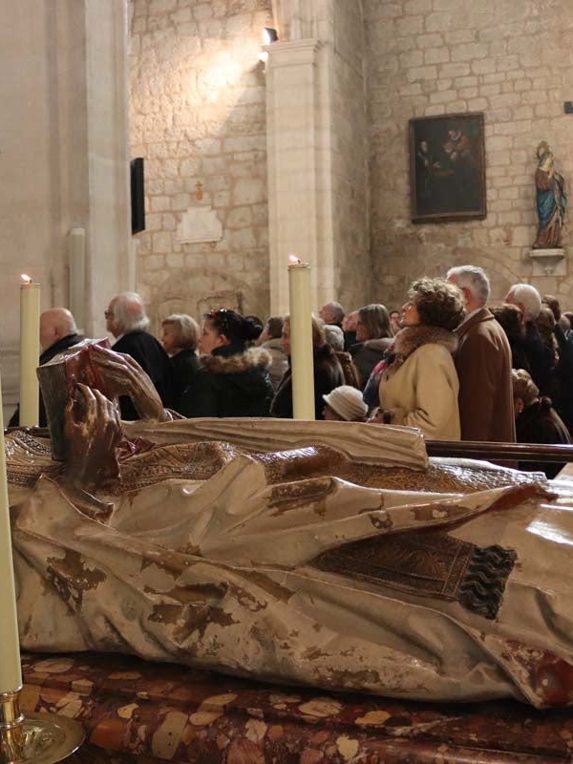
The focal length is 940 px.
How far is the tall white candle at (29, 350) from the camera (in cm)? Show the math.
Edge pixels: (30, 277), (29, 427)
Real size: about 34.2 cm
Size in pixels = sqrt((30 - 29)^2 + (427 - 277)^2) = 150 px
Distance = focal length * real size / size in pixels = 940 * 34.2 / 150 = 214.3 cm
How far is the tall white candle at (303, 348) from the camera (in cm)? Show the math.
Edge pixels: (299, 258), (303, 420)
Real size: about 38.0 cm
Size in pixels = sqrt((303 - 299)^2 + (420 - 258)^2) = 162 px
Distance = focal length * real size / size in pixels = 940 * 38.0 / 162 = 220.5 cm
